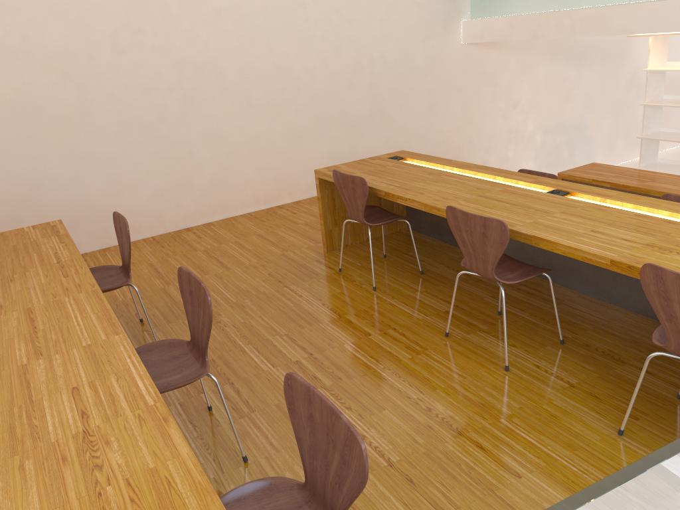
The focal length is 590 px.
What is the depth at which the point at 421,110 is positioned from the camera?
6.15m

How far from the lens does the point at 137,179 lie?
192 inches

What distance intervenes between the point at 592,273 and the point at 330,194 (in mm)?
1809

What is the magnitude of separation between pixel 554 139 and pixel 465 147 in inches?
57.6

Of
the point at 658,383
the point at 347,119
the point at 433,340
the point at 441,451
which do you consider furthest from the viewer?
the point at 347,119

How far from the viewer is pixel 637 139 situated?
26.7ft

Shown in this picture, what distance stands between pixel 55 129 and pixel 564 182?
12.0 feet

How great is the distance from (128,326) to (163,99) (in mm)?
2186

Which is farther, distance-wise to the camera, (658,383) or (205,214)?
(205,214)

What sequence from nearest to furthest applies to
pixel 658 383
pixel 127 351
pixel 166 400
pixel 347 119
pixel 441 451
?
pixel 127 351
pixel 441 451
pixel 658 383
pixel 166 400
pixel 347 119

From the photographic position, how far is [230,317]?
3.41m

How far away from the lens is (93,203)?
474 centimetres

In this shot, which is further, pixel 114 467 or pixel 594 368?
pixel 594 368

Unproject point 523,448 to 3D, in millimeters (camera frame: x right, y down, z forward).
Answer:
(670, 706, 2149)

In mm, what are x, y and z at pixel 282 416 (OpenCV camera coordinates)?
(-241, 679, 2471)

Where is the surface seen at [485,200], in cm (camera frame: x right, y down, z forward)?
(74, -28, 302)

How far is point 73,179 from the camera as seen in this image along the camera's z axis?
462 centimetres

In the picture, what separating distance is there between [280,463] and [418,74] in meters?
4.74

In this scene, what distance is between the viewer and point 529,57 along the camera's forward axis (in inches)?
265

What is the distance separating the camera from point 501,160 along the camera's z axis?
693cm

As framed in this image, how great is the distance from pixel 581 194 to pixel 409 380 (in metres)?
1.30

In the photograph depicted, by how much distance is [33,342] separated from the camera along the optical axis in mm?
1989

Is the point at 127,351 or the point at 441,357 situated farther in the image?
the point at 441,357
